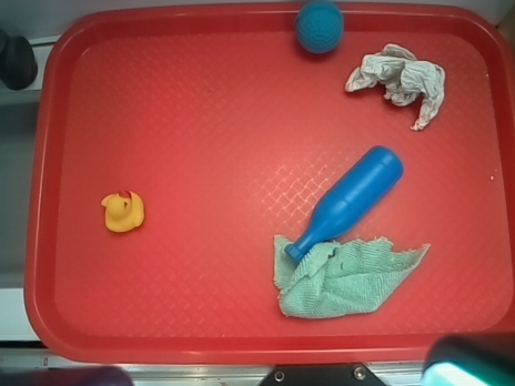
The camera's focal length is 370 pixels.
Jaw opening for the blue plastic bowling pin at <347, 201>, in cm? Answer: 3.3 cm
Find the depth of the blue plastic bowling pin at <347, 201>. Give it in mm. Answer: 277 mm
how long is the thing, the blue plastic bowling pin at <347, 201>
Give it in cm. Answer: 11.4 cm
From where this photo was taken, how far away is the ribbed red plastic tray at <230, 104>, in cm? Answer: 31.3 cm
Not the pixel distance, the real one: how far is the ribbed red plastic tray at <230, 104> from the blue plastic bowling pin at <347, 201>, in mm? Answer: 134 mm
